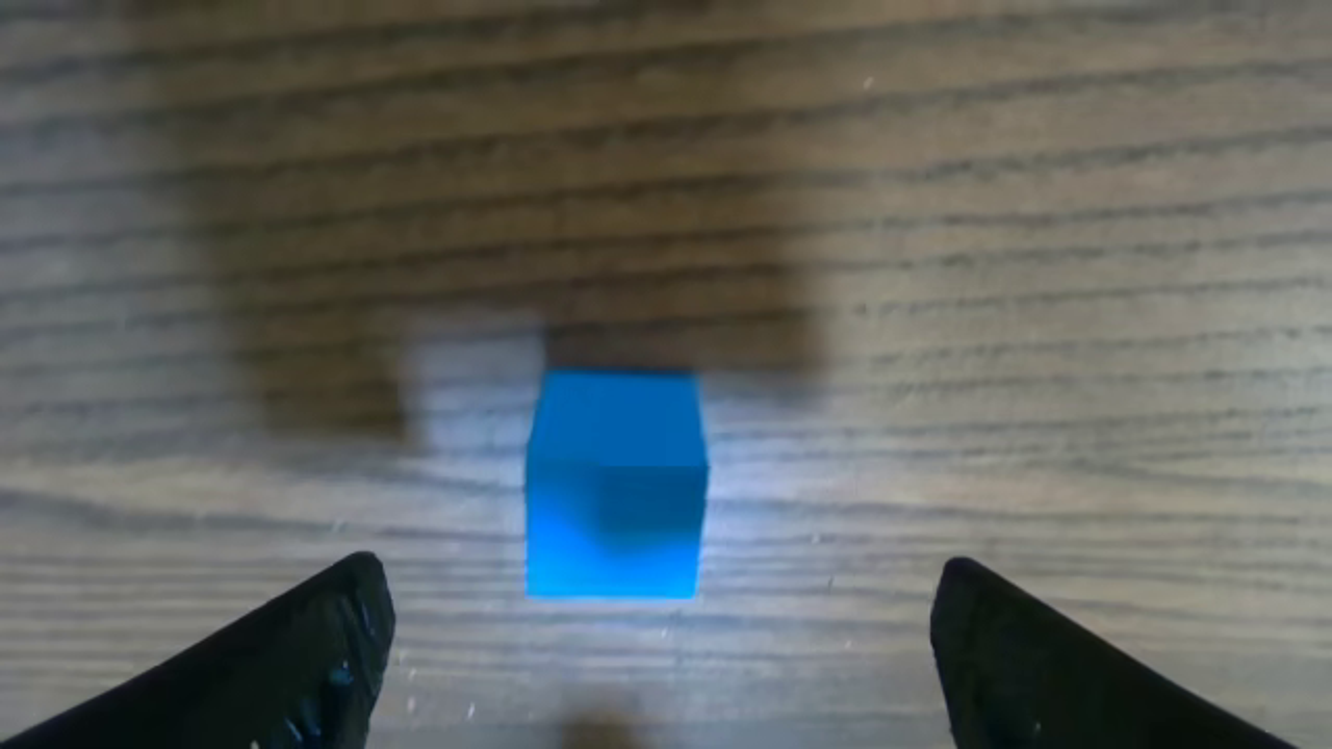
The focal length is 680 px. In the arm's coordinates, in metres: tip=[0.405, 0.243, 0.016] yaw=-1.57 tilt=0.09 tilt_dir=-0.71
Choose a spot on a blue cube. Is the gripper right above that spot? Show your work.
Blue cube: pixel (617, 483)
Spot straight below the gripper: (663, 569)
Error right in the picture: about -0.007 m
Error up in the picture: about 0.015 m
Picture right, in the arm's axes = (cos(yaw), sin(yaw)) = (cos(-1.57), sin(-1.57)) = (0.001, -1.000)
Picture up, in the arm's axes = (-sin(yaw), cos(yaw)) = (1.000, 0.001)
Move = error right * picture right + error up * picture up = -0.007 * (0.001, -1.000) + 0.015 * (1.000, 0.001) = (0.015, 0.007) m
Target = tip + move = (0.405, 0.243) + (0.015, 0.007) = (0.420, 0.250) m
Length of the move = sqrt(0.015^2 + 0.007^2) = 0.017 m
Lined up (within 0.02 m)? 0.017 < 0.02, so yes
